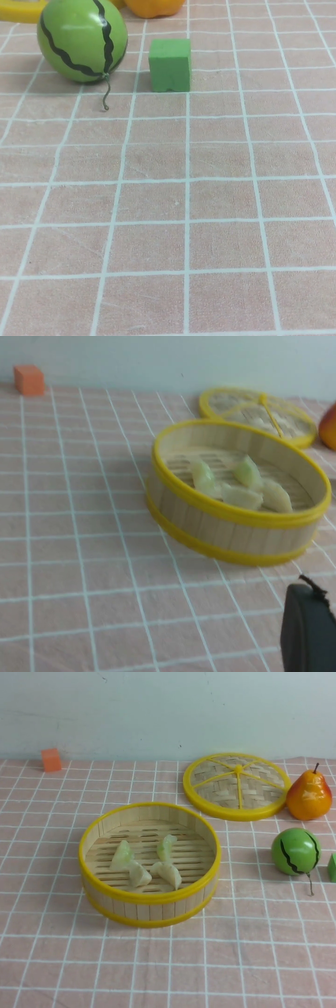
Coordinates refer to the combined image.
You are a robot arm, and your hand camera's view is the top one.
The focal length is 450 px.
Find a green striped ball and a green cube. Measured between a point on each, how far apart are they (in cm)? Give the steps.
Green striped ball: at (82, 39), depth ≈ 37.7 cm
Green cube: at (170, 65), depth ≈ 39.7 cm
Offset in the image plane ≈ 7.3 cm
Depth offset = 39.7 - 37.7 = 2.0 cm
Straight-line distance = √(offset in the image plane² + depth offset²) = √(7.3² + 2.0²) = 7.6 cm
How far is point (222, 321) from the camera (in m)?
0.243
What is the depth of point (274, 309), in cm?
24.8
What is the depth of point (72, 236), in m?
0.287
